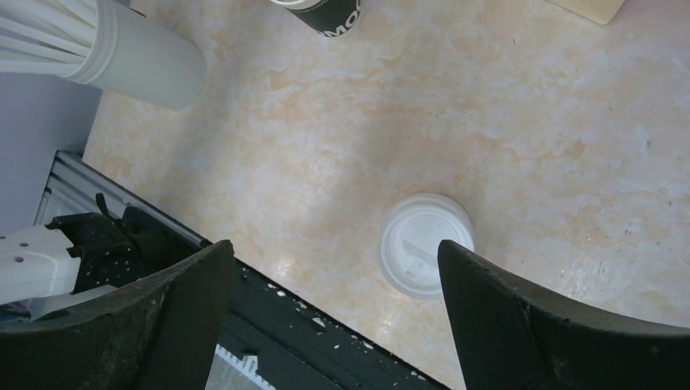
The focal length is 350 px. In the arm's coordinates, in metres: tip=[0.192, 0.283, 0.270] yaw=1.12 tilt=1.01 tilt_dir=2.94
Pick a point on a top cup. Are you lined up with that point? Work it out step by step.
Top cup: pixel (329, 15)
Going straight down, the gripper lands at: (419, 236)
Gap right in the picture ≈ -0.087 m
Gap up in the picture ≈ 0.235 m
Picture right, in the arm's axes = (cos(yaw), sin(yaw)) = (cos(1.12), sin(1.12)) = (0.436, 0.900)
Picture up, in the arm's axes = (-sin(yaw), cos(yaw)) = (-0.900, 0.436)
Move = gap right * picture right + gap up * picture up = -0.087 * (0.436, 0.900) + 0.235 * (-0.900, 0.436) = (-0.249, 0.024) m
Target = tip + move = (0.192, 0.283) + (-0.249, 0.024) = (-0.057, 0.307) m
Length of the move = sqrt((-0.249)^2 + 0.024^2) = 0.250 m
Lined up (within 0.02 m)? 0.250 >= 0.02, so no
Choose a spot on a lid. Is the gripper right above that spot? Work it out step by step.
Lid: pixel (427, 219)
Going straight down, the gripper lands at: (419, 236)
Gap right in the picture ≈ 0.009 m
Gap up in the picture ≈ 0.016 m
Picture right, in the arm's axes = (cos(yaw), sin(yaw)) = (cos(1.12), sin(1.12)) = (0.436, 0.900)
Picture up, in the arm's axes = (-sin(yaw), cos(yaw)) = (-0.900, 0.436)
Move = gap right * picture right + gap up * picture up = 0.009 * (0.436, 0.900) + 0.016 * (-0.900, 0.436) = (-0.010, 0.015) m
Target = tip + move = (0.192, 0.283) + (-0.010, 0.015) = (0.182, 0.298) m
Length of the move = sqrt((-0.010)^2 + 0.015^2) = 0.018 m
Lined up (within 0.02 m)? 0.018 < 0.02, so yes
